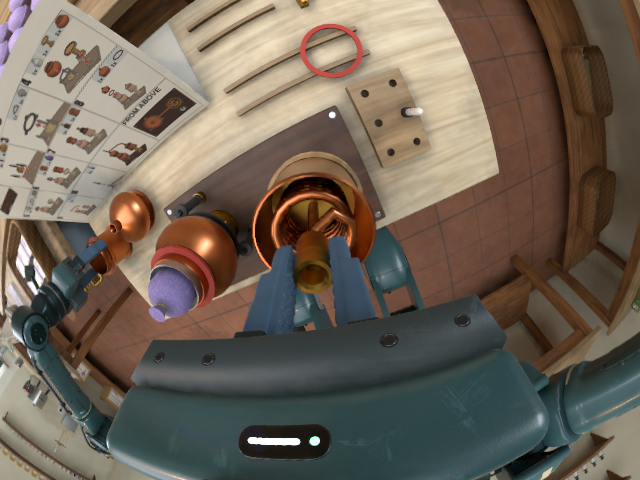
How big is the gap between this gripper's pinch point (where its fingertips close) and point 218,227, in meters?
0.183

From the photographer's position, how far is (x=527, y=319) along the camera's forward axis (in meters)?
1.309

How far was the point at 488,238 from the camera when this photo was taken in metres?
1.274

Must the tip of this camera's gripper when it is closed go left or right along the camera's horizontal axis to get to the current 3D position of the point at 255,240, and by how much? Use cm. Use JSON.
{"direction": "left", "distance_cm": 4.4}

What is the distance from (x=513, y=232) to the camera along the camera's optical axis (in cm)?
125.8

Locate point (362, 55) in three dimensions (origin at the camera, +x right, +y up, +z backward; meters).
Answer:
(0.062, 0.268, -0.278)

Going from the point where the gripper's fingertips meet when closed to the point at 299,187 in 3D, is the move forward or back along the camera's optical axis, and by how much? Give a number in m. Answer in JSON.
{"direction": "forward", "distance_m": 0.029}

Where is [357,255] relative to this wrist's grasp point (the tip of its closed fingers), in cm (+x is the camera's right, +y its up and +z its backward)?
(3.6, -0.3, -4.8)

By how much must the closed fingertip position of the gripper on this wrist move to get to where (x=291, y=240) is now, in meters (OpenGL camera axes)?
(-0.020, 0.009, -0.055)

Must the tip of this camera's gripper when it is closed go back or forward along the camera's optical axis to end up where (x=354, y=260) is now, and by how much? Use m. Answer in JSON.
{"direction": "back", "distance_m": 0.036}

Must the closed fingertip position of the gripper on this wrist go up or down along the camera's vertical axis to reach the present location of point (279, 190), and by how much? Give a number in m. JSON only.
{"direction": "up", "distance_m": 0.057}

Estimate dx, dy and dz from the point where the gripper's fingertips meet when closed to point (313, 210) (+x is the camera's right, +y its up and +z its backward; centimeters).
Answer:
(-0.1, 3.5, -5.9)

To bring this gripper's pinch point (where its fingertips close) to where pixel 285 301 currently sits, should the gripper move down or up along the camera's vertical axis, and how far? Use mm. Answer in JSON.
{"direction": "down", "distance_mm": 19}

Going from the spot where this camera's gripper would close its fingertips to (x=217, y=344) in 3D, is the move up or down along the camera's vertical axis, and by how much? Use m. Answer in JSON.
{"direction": "down", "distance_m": 0.022}

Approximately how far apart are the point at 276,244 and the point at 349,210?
0.200 ft

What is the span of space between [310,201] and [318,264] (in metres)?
0.120

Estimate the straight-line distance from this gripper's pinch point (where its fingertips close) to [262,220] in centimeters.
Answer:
7.1

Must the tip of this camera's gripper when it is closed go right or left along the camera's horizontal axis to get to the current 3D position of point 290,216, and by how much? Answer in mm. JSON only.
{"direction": "left", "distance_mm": 25}

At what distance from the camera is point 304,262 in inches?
4.97
